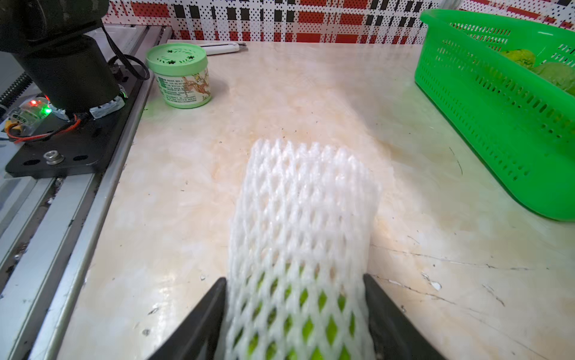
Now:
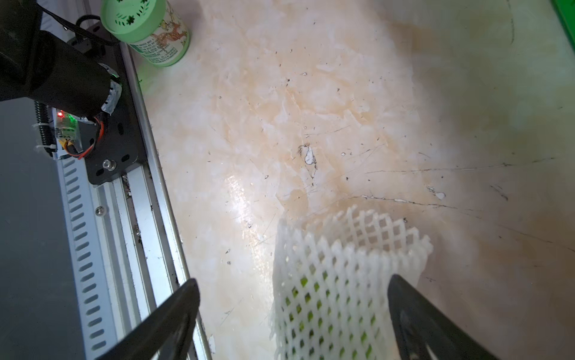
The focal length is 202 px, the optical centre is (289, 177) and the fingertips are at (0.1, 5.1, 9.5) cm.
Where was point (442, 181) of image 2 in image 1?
[435, 269]
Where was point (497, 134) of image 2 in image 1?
[473, 236]
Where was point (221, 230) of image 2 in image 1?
[158, 274]
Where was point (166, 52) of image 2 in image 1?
[186, 96]
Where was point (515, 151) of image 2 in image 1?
[493, 255]
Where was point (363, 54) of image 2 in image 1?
[354, 150]
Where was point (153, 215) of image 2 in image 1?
[66, 233]
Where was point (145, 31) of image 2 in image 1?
[180, 72]
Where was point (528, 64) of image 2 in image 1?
[478, 191]
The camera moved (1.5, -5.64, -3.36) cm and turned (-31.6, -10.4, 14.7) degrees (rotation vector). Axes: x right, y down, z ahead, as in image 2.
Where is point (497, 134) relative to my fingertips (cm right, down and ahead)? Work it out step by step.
In image 1: (473, 236)
Lens distortion: small, but non-square pixels can throw off triangulation
Estimated depth: about 17.5 cm
Right of the camera: about 18.1 cm
Down from the camera: about -3.5 cm
Offset = (right, down, depth) - fingertips = (18.1, -3.5, 17.5) - (0.1, 5.1, 9.5) = (18.0, -8.6, 8.0) cm
Would closing now pinch that exact spot? no
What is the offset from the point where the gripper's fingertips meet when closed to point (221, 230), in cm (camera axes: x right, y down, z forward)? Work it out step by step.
In image 1: (158, 274)
Lens distortion: small
Without the rotation = (158, 274) rotated by (31.6, 10.4, -14.7) degrees = (227, 174)
Disparity in y = 174 - 230 = -56 px
Pixels from centre = 174 - 177 = -3 px
Depth = (focal length * move down - pixels from centre * move ahead) / disparity = (202 * (-5.64) - (-3) * (-3.36)) / (-56) = (-1139.28 - 10.08) / (-56) = -1149.36 / (-56) = 20.5 cm
Right of the camera: about -7.0 cm
Down from the camera: about 5.0 cm
Offset = (right, down, depth) - fingertips = (-7.0, 5.0, 20.5) - (0.1, 5.1, 9.5) = (-7.1, -0.1, 11.0) cm
Would closing now pinch that exact spot? no
